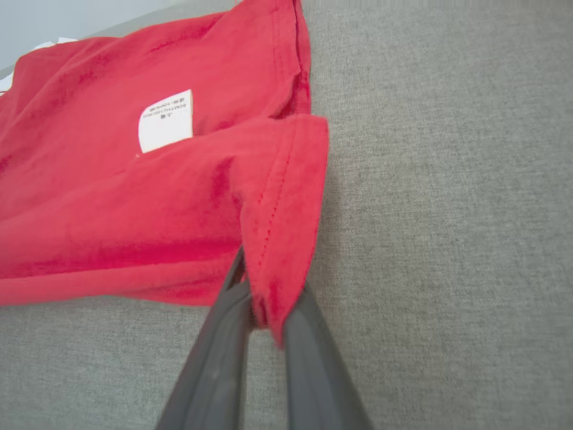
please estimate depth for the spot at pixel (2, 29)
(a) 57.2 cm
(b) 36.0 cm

(a)

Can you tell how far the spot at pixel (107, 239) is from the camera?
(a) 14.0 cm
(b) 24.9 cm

(a)

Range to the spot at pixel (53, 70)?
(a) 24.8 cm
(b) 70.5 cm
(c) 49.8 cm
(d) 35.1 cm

(a)

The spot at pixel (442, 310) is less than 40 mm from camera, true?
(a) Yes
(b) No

(b)

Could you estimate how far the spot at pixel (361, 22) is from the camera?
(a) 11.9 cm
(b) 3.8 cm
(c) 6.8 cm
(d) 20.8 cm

(d)

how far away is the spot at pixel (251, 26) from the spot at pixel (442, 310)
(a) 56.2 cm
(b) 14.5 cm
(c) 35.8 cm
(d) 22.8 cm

(d)

